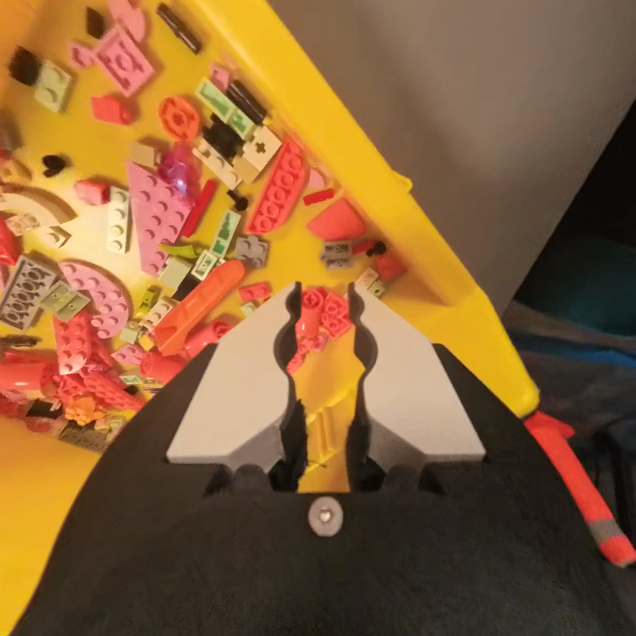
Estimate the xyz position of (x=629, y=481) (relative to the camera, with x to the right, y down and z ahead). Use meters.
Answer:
(1.721, 0.905, 1.554)

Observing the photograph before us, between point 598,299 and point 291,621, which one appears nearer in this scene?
point 291,621

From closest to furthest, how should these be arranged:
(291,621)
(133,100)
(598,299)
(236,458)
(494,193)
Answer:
(291,621) < (236,458) < (133,100) < (494,193) < (598,299)

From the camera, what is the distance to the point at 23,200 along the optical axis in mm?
136

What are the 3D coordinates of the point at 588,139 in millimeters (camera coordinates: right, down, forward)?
(137, -90, 143)

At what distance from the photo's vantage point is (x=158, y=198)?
14.1 cm

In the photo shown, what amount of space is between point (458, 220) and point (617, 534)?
1.81m

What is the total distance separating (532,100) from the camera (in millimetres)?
133

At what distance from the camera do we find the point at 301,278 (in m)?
0.17

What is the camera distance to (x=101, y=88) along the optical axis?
12.0cm

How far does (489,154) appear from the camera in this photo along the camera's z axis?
144mm

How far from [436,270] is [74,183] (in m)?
0.16

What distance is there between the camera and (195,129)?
128 millimetres

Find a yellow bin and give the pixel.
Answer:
[358, 125]

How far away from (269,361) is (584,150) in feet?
0.63

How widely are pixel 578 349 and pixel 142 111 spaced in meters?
1.61

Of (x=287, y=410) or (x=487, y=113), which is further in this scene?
(x=487, y=113)

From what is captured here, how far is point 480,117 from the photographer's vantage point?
0.14 meters
